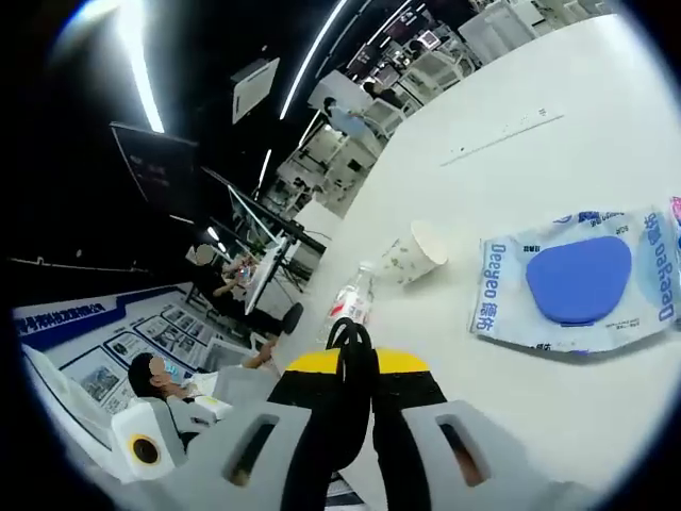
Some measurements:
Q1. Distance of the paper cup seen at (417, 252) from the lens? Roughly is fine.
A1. Around 27 centimeters.

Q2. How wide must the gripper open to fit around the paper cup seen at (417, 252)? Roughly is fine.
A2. Around 6 centimeters.

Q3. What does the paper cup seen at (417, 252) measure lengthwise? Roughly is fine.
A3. Around 9 centimeters.

